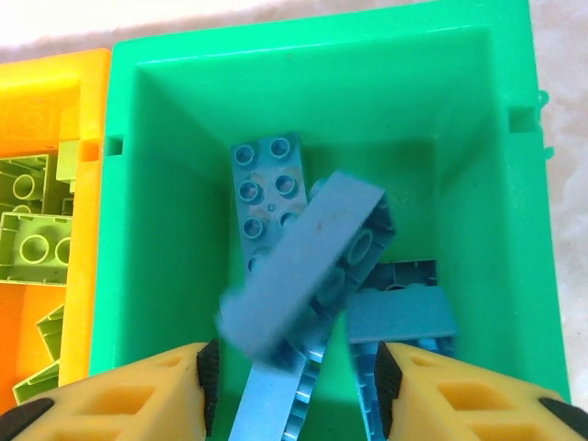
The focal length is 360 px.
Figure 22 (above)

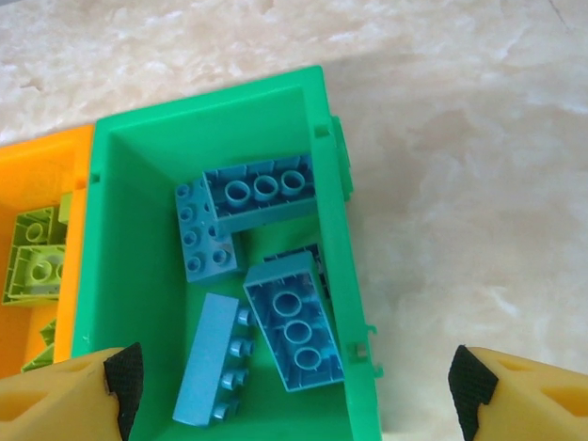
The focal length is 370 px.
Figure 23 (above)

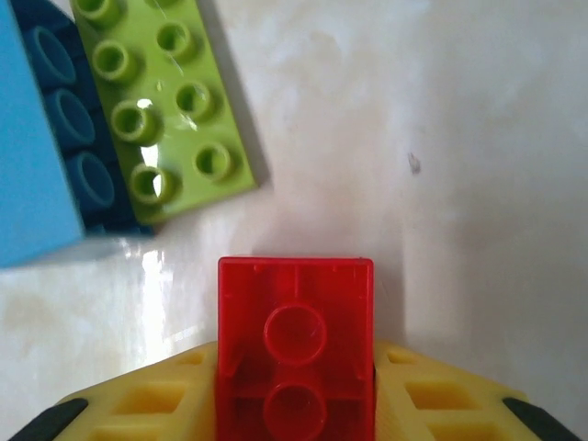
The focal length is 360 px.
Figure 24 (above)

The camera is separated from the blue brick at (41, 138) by 7.0 centimeters.
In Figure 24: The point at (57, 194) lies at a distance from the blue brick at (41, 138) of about 1.1 centimeters.
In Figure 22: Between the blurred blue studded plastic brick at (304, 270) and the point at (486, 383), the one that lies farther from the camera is the blurred blue studded plastic brick at (304, 270).
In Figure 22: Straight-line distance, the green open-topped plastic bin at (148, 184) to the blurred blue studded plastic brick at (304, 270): 5.7 centimeters.
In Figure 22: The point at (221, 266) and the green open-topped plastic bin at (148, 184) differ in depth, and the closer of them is the green open-topped plastic bin at (148, 184).
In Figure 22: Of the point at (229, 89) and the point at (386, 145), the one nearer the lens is the point at (229, 89).
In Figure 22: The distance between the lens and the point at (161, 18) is 20.7 centimeters.
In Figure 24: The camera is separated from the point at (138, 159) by 9.1 centimeters.
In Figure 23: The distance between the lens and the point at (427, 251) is 20.6 centimeters.
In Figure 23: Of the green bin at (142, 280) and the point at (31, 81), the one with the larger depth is the point at (31, 81).
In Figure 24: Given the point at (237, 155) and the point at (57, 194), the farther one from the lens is the point at (237, 155).
